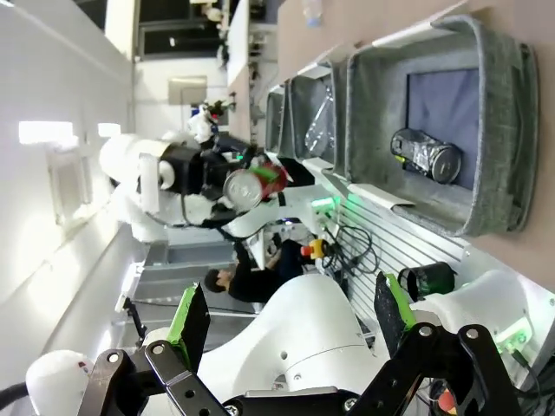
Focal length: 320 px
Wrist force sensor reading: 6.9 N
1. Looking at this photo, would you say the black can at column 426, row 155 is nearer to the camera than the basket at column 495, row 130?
nope
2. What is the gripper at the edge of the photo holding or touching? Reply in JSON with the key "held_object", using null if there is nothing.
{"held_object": null}
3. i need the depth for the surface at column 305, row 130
approximately 0.79 meters
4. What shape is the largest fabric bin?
It is a rectangular box with rounded corners and an open top.
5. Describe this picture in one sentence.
A sideways view from a robot's gripper shows a white robot arm with a red can at its end, grey fabric bins on a brown surface, and a person in dark clothes in the background of a bright room.
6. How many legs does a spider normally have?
Eight legs
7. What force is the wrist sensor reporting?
6.9 N
